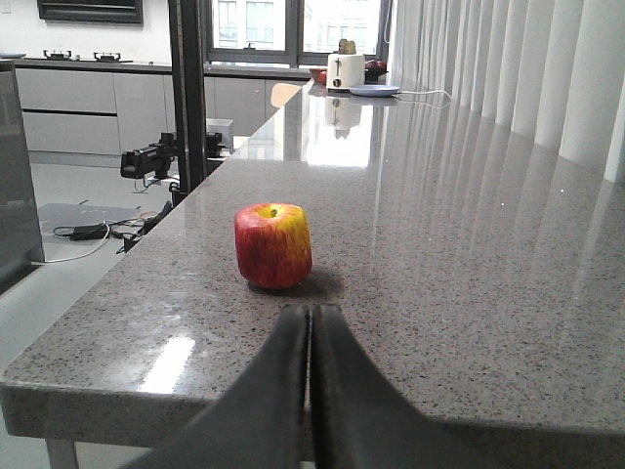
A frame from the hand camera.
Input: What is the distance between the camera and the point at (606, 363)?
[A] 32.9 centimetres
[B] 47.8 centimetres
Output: A
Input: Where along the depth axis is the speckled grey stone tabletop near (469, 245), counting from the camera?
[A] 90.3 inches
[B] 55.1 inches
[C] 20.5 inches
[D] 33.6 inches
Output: C
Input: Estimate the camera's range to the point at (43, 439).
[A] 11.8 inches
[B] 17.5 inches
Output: A
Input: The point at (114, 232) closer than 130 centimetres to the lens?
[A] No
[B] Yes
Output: A
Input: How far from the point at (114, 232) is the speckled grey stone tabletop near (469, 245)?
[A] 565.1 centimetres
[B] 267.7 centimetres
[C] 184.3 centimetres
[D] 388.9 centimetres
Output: B
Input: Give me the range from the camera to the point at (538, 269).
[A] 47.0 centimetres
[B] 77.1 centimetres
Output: A
